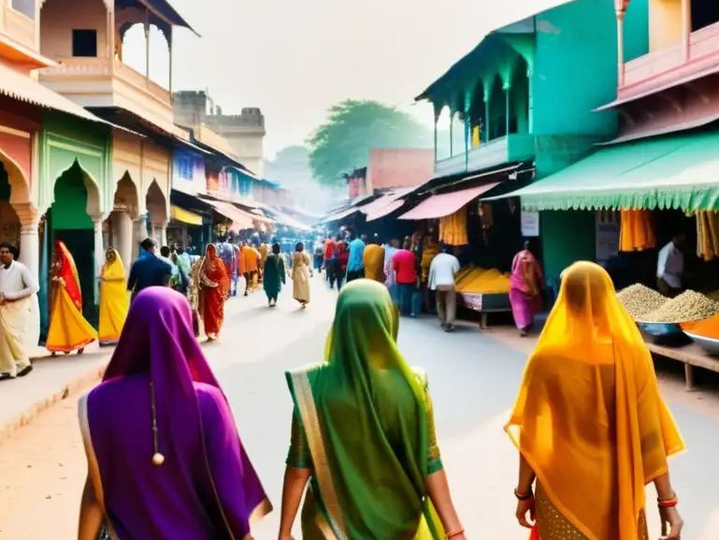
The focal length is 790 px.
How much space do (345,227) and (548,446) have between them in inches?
1589

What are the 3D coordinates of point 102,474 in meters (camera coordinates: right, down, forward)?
(-0.75, 0.60, 2.36)

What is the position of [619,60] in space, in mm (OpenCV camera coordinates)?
(4835, -3896, 14592)

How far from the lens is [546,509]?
9.87ft

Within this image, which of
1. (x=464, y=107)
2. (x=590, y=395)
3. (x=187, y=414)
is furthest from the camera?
(x=464, y=107)

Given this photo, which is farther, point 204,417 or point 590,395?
point 590,395

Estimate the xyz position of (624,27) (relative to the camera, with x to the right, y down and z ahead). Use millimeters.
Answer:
(5443, -4981, 16111)

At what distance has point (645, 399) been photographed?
2936 millimetres

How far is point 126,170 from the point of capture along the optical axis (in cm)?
1726

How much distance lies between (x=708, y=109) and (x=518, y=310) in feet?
14.3

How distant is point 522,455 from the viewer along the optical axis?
3.07 metres

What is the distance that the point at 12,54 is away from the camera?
1240cm

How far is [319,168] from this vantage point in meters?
79.6

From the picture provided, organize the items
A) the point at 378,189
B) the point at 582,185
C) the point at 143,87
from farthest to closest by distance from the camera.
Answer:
the point at 378,189, the point at 143,87, the point at 582,185

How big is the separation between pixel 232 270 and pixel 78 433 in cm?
1826

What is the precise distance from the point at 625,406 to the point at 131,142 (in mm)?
16213

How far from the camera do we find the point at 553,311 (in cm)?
321

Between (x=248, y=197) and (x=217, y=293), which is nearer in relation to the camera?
(x=217, y=293)

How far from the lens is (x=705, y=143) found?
10964 millimetres

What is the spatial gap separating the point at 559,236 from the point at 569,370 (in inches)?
525

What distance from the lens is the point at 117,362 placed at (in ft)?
7.99

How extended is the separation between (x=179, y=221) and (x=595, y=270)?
76.2ft

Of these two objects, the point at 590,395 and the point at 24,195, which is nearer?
the point at 590,395
